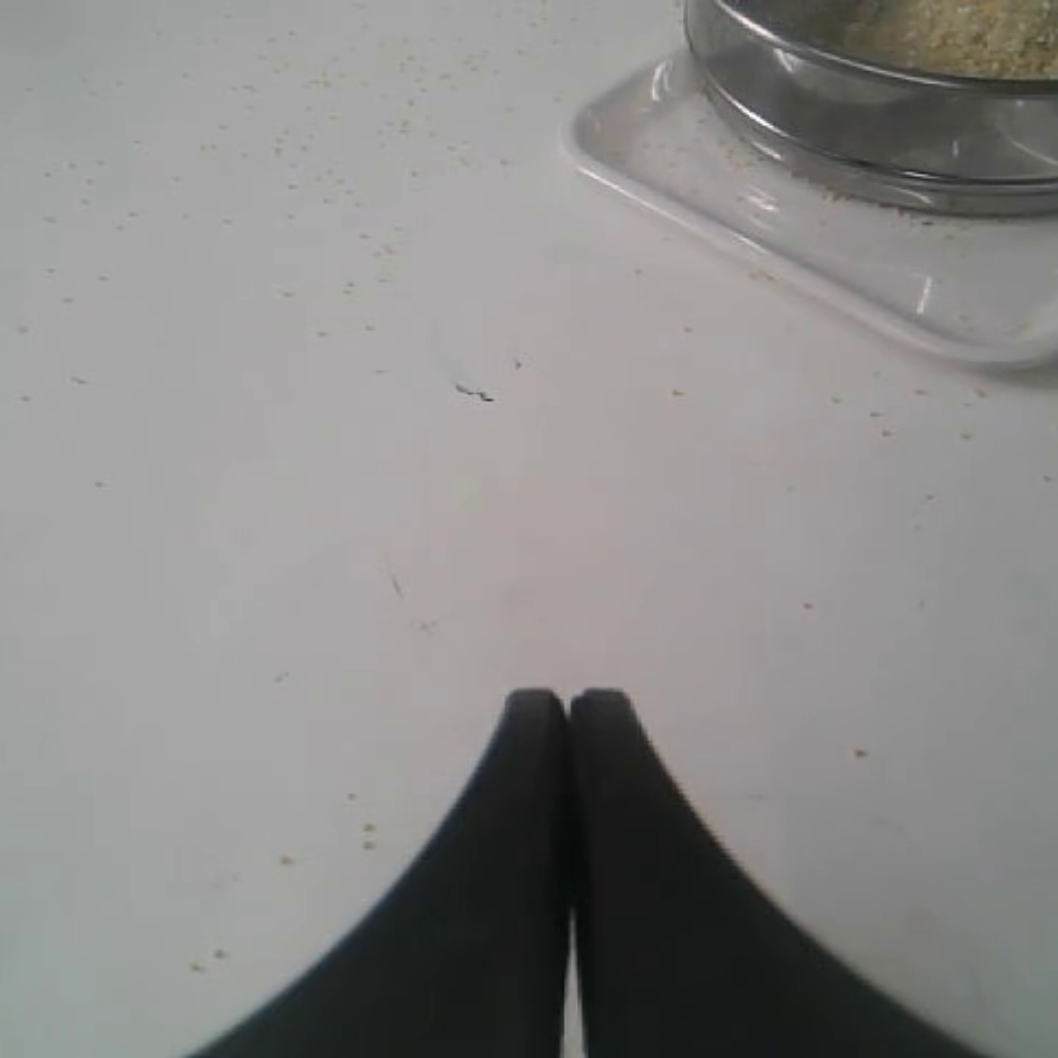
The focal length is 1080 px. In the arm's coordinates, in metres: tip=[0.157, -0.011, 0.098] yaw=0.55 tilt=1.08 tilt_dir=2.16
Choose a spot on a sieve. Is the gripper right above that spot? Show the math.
Sieve: pixel (948, 124)
Where the gripper would land: (599, 1021)
Gap right in the picture ~ 0.108 m
Gap up in the picture ~ 0.227 m
Picture right, in the arm's axes = (cos(yaw), sin(yaw)) = (cos(0.55), sin(0.55)) = (0.853, 0.523)
Picture up, in the arm's axes = (-sin(yaw), cos(yaw)) = (-0.523, 0.853)
Move = gap right * picture right + gap up * picture up = 0.108 * (0.853, 0.523) + 0.227 * (-0.523, 0.853) = (-0.027, 0.250) m
Target = tip + move = (0.157, -0.011) + (-0.027, 0.250) = (0.130, 0.239) m
Length of the move = sqrt((-0.027)**2 + 0.250**2) = 0.251 m
Lined up (within 0.02 m)? 0.251 >= 0.02, so no
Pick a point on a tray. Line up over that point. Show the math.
Tray: pixel (948, 298)
Where the gripper would land: (599, 1021)
Gap right in the picture ~ 0.106 m
Gap up in the picture ~ 0.193 m
Picture right, in the arm's axes = (cos(yaw), sin(yaw)) = (cos(0.55), sin(0.55)) = (0.853, 0.523)
Picture up, in the arm's axes = (-sin(yaw), cos(yaw)) = (-0.523, 0.853)
Move = gap right * picture right + gap up * picture up = 0.106 * (0.853, 0.523) + 0.193 * (-0.523, 0.853) = (-0.011, 0.220) m
Target = tip + move = (0.157, -0.011) + (-0.011, 0.220) = (0.146, 0.209) m
Length of the move = sqrt((-0.011)**2 + 0.220**2) = 0.220 m
Lined up before moving (within 0.02 m)? 0.220 >= 0.02, so no
